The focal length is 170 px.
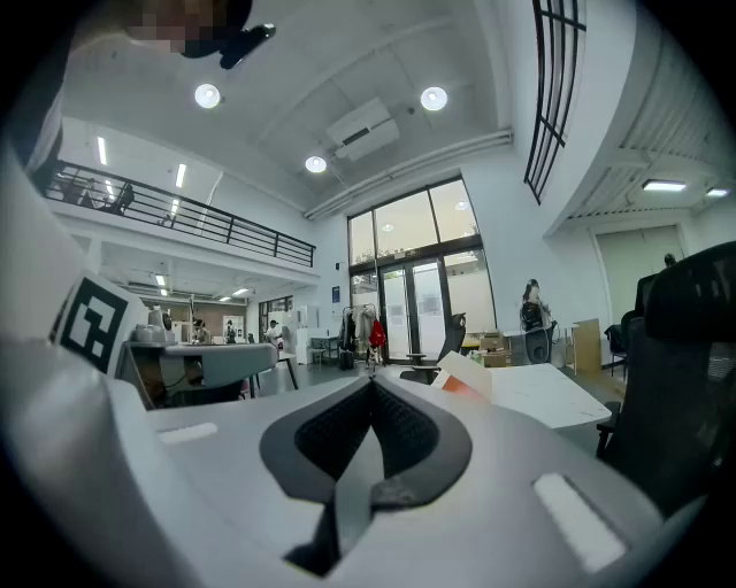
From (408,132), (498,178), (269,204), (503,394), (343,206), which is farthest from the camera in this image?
(343,206)

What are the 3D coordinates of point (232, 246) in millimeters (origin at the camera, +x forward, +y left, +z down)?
(2940, 2829, -907)

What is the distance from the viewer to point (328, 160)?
11.841 ft

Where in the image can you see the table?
(541, 396)

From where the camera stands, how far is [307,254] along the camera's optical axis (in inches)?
195.91

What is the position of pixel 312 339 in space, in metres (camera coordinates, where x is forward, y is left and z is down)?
(4.336, 1.549, 1.288)

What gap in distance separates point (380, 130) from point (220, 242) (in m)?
3.972

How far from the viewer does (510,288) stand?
2.556 metres

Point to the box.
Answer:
[465,374]

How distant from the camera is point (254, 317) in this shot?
254.69 inches

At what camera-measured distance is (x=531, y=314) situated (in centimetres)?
174.5

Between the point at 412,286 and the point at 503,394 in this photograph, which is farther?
the point at 412,286

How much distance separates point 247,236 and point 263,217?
0.739 metres

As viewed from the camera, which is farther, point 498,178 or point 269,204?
point 269,204

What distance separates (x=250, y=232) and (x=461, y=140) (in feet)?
17.284

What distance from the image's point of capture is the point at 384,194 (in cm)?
411.0

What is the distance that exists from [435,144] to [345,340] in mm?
5075

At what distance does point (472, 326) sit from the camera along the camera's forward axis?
10.042 feet

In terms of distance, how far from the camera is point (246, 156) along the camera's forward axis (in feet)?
10.326
